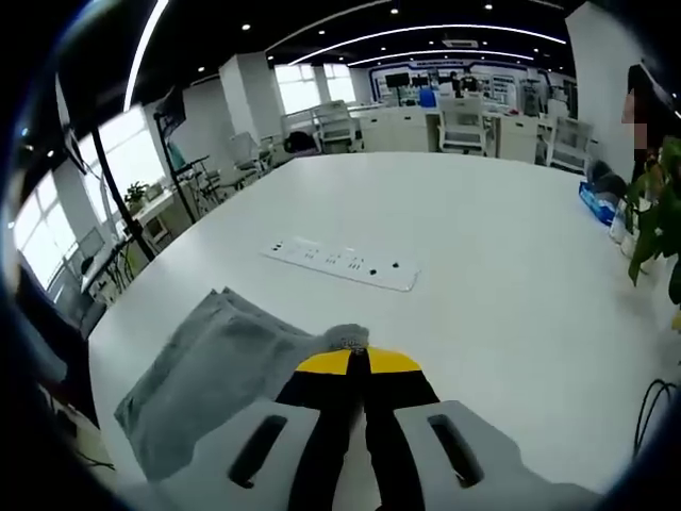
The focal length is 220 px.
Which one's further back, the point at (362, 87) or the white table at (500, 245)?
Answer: point at (362, 87)
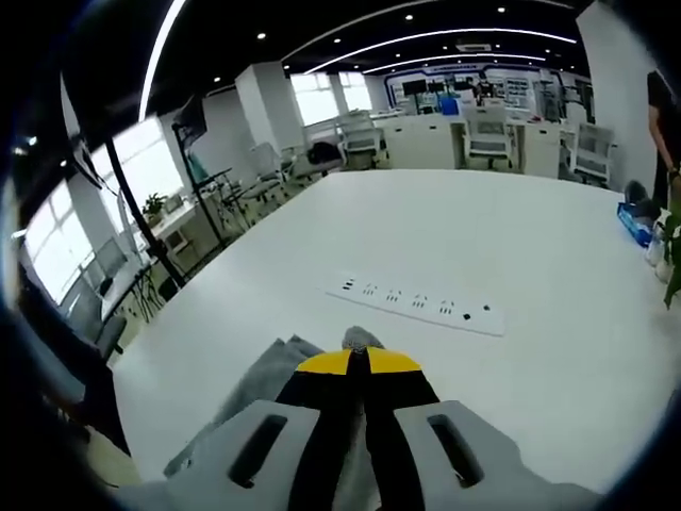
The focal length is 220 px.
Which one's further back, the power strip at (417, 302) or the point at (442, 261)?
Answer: point at (442, 261)
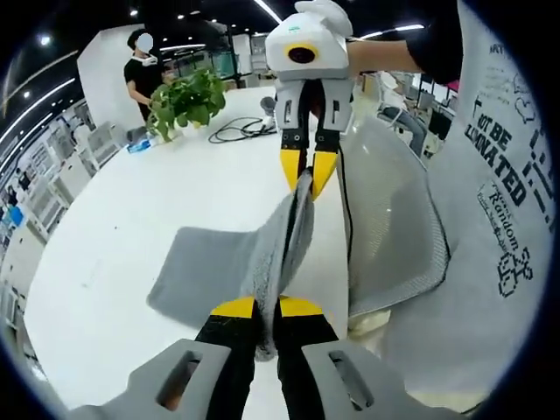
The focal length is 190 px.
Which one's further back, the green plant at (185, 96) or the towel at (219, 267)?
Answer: green plant
